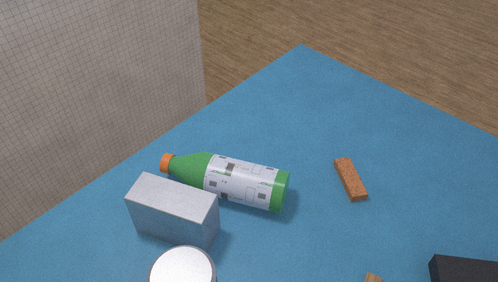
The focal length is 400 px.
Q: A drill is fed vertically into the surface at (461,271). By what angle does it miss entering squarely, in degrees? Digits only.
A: 0
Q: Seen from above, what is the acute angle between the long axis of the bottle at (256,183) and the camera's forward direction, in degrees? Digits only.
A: 73
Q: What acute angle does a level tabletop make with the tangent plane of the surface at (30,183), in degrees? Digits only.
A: 90
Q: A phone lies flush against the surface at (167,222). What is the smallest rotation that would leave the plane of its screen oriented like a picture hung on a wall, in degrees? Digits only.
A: 0
